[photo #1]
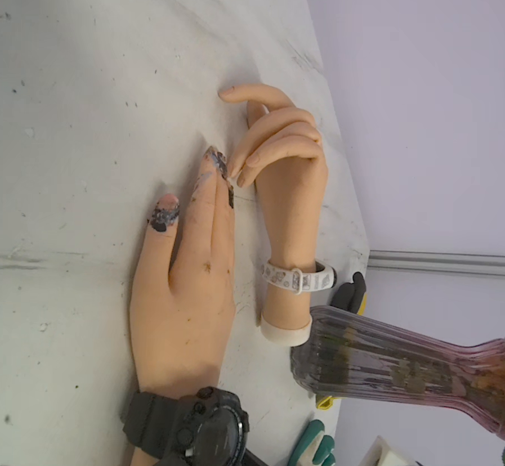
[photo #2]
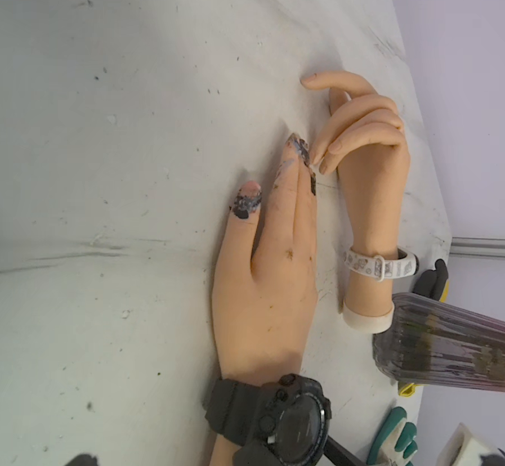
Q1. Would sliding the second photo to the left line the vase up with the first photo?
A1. Yes

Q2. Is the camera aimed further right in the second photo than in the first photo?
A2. No

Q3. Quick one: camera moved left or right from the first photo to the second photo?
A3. Left

